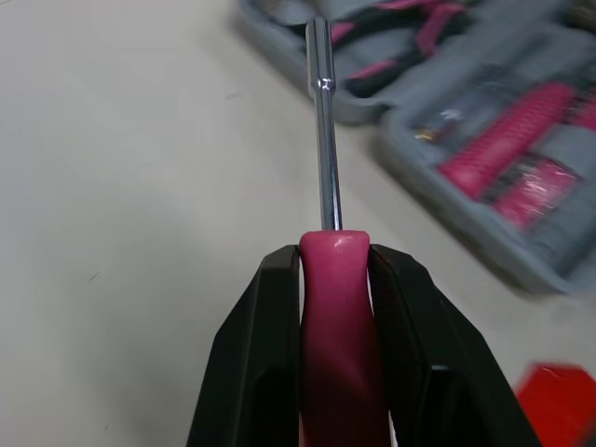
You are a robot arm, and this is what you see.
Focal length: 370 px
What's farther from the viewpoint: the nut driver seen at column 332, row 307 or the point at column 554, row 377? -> The point at column 554, row 377
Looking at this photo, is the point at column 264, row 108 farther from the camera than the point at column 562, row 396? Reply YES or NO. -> YES
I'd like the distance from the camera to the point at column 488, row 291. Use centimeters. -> Approx. 16.3 cm
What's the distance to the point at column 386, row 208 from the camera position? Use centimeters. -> Approx. 17.8 cm
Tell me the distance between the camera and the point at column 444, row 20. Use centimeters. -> Approx. 22.1 cm
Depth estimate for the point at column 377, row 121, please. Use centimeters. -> Approx. 19.7 cm
